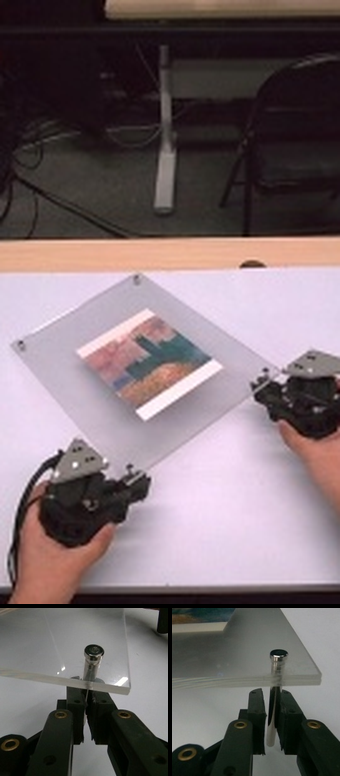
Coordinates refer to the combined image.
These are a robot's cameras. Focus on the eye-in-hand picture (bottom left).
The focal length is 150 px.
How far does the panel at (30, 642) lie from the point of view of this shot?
16.8 centimetres
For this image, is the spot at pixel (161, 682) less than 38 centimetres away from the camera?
yes
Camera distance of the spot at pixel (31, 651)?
16.2 centimetres
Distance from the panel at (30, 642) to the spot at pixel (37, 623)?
3.9 centimetres
